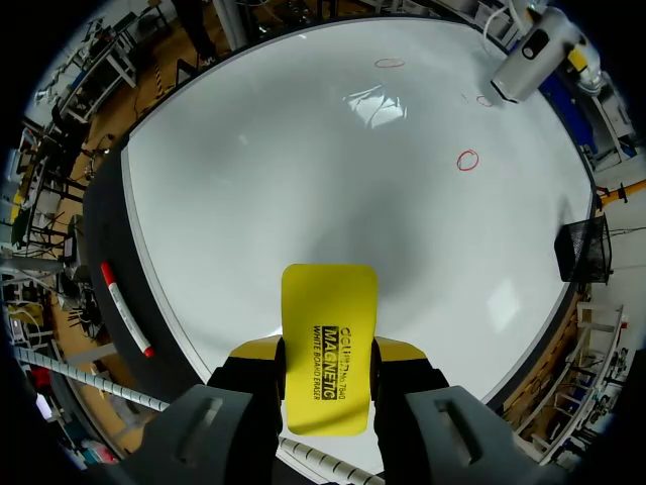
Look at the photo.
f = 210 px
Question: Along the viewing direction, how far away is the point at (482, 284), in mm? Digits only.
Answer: 170

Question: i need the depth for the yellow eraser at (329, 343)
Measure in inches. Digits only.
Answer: 3.6

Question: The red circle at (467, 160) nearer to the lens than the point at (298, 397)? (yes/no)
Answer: no

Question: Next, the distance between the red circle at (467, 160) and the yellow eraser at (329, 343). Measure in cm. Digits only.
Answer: 22.6

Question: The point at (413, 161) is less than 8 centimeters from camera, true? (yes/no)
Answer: no

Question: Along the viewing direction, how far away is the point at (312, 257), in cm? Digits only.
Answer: 17.1

